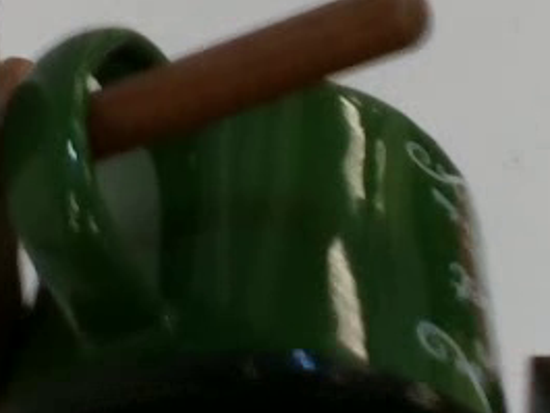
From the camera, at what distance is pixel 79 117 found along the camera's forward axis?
0.16 meters

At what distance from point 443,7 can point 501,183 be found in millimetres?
125

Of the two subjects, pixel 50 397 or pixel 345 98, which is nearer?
pixel 50 397

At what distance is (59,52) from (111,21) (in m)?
0.46

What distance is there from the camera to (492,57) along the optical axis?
0.61 metres

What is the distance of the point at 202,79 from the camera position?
0.507 feet

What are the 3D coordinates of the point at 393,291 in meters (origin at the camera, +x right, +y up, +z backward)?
(0.016, -0.012, -0.169)

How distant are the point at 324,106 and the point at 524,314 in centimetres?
33.1

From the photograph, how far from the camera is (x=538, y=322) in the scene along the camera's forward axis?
0.50m

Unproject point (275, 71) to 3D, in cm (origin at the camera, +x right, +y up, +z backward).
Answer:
(0.0, 1.6, -15.1)

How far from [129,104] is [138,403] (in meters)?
0.04

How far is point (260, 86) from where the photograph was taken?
152 mm

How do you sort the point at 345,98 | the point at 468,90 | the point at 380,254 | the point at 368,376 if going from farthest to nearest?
1. the point at 468,90
2. the point at 345,98
3. the point at 380,254
4. the point at 368,376

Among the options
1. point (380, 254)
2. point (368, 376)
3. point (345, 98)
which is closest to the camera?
point (368, 376)

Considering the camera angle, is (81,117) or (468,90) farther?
(468,90)

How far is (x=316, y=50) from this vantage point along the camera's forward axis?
0.15 meters

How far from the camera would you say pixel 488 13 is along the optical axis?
2.083ft

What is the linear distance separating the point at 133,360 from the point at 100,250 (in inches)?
0.58

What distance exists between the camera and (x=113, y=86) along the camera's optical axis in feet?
0.53

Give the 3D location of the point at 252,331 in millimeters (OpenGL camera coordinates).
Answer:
(-3, -15, -155)

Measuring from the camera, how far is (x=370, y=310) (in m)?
0.16

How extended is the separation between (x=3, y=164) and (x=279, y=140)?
4.1 centimetres

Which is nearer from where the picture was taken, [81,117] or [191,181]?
[81,117]
